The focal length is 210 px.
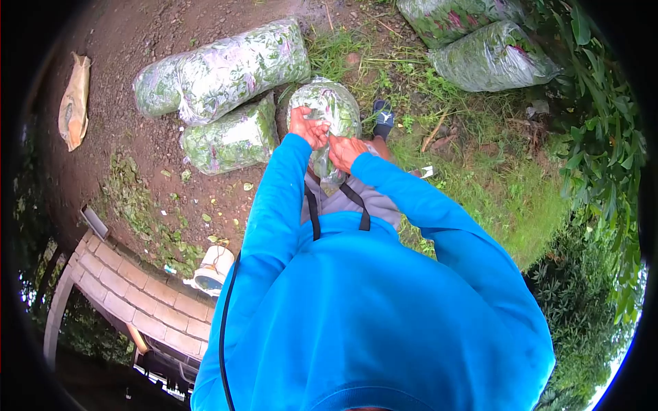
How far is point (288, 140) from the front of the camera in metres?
0.41

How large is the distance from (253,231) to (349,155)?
286 mm

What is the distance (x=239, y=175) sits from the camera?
3.952 feet

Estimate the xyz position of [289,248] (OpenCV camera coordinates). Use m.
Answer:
(-0.072, 0.055, 0.338)

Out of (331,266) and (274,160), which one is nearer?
(331,266)

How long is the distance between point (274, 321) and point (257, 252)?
0.13 m

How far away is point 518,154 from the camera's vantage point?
3.834 feet

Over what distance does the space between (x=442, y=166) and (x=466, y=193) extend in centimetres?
34.3

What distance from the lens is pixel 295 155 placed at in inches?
15.96

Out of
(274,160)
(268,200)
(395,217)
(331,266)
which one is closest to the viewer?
(331,266)

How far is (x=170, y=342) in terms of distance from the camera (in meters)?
1.29

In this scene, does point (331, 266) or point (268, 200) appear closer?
point (331, 266)

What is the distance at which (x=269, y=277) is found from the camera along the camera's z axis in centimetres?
27.6

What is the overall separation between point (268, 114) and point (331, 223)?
2.106ft

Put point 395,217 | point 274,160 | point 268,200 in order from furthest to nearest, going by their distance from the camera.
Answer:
1. point 395,217
2. point 274,160
3. point 268,200

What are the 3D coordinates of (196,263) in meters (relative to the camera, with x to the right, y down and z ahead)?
(-1.323, 0.466, 1.676)

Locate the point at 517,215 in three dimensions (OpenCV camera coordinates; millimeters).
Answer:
(1849, 9, 1505)

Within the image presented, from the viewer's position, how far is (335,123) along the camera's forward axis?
515mm

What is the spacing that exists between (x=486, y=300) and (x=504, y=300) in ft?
0.07

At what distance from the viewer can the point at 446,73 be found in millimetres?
761

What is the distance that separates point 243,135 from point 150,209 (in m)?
1.29

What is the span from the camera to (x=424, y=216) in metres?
0.33
